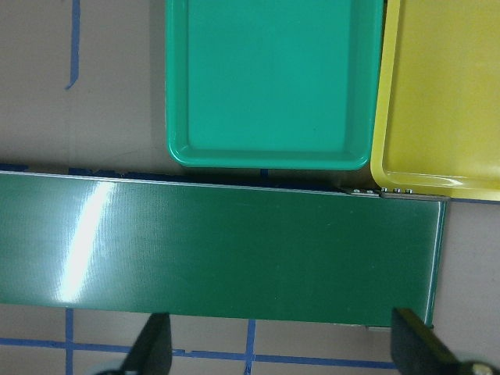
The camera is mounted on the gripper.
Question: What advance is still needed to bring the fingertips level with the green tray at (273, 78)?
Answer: 31.1 centimetres

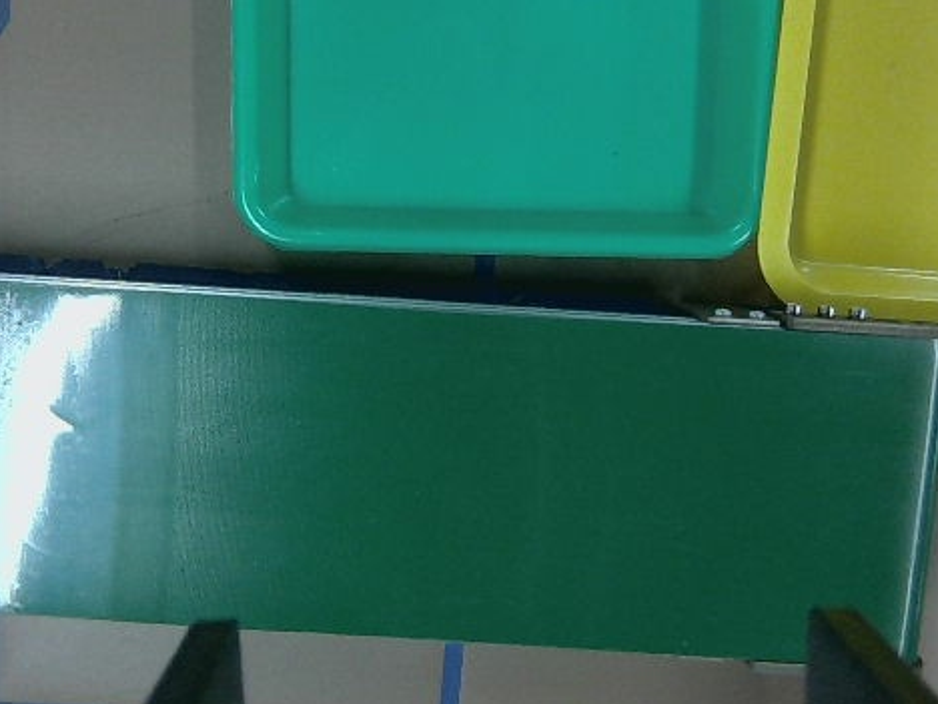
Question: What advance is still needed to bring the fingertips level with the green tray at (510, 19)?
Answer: 31.1 centimetres

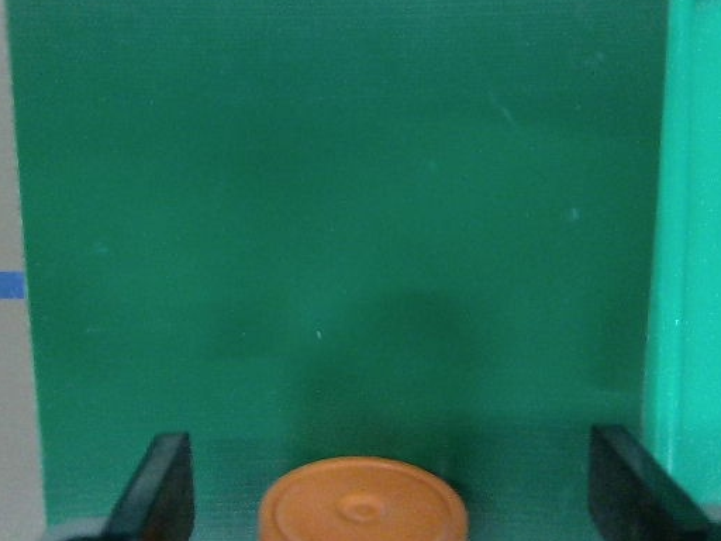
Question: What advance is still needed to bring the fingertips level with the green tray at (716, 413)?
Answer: 7.1 centimetres

